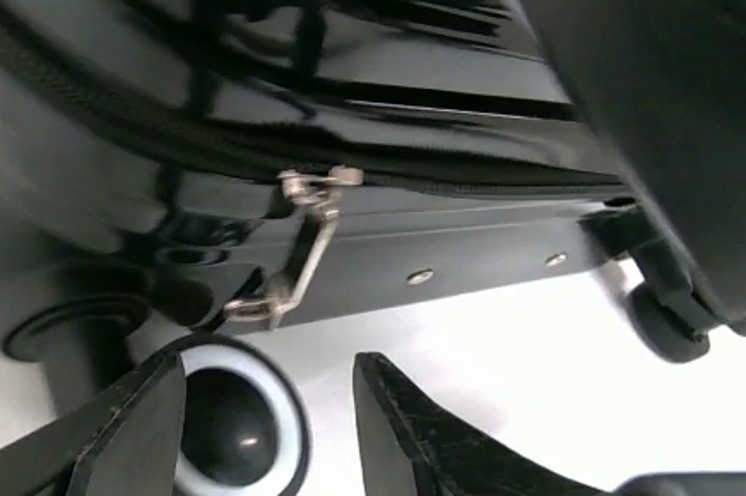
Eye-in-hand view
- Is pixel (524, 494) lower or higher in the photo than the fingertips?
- lower
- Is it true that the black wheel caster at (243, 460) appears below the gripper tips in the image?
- yes
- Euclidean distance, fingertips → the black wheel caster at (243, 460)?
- 38 mm
